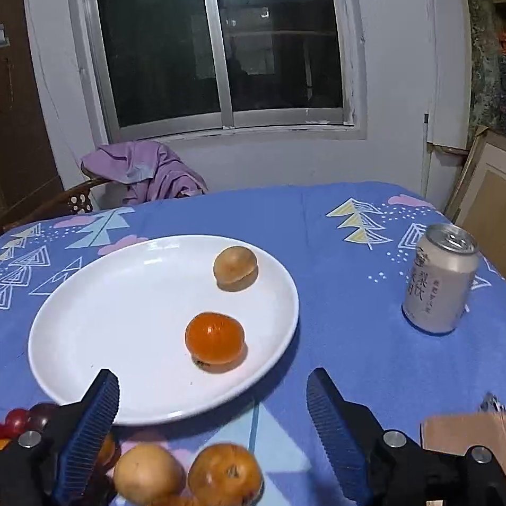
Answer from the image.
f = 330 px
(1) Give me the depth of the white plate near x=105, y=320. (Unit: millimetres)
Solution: 332
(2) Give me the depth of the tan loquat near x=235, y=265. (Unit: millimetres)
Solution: 324
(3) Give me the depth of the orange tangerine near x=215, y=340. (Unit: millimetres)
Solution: 237
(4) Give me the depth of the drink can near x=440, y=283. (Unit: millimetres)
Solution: 230
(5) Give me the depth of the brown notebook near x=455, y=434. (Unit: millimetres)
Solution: 172
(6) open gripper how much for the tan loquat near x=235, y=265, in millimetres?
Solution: 46
